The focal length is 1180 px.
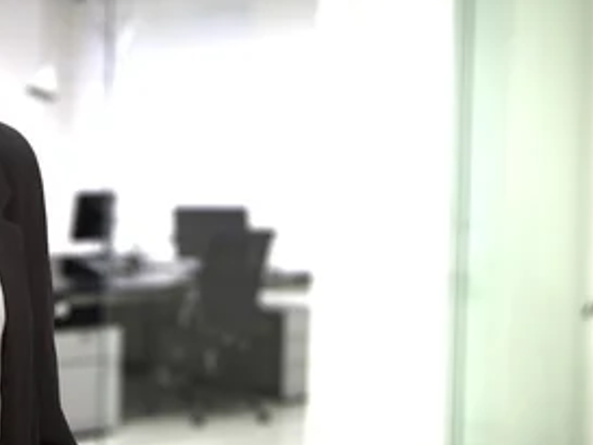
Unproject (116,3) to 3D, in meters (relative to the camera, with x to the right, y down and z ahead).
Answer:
(-0.57, -0.70, 3.72)

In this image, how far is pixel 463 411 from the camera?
17.5ft

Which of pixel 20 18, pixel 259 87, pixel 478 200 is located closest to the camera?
pixel 20 18

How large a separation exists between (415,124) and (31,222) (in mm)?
3786

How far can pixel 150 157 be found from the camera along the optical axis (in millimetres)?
3839

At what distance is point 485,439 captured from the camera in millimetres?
5466

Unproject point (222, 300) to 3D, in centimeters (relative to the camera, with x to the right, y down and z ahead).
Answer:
(-25, 27, 405)

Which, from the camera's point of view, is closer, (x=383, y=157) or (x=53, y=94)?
(x=53, y=94)

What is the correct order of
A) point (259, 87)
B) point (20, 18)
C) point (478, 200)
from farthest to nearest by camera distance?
point (478, 200) → point (259, 87) → point (20, 18)

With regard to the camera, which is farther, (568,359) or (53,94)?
(568,359)

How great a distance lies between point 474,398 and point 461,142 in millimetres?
1142

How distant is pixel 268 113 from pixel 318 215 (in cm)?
47

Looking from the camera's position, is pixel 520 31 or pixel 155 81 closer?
pixel 155 81

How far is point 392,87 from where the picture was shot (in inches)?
190

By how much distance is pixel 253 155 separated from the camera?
13.7ft

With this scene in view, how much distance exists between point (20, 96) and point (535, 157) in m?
2.91

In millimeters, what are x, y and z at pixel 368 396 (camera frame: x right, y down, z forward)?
(280, 688, 4764)

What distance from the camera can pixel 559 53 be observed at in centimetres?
581

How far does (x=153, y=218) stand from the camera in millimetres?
3845

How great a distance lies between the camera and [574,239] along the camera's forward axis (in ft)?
19.7

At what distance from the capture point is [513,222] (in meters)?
5.58

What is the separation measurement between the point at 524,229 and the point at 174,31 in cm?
240

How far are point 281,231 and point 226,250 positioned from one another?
1.02 ft
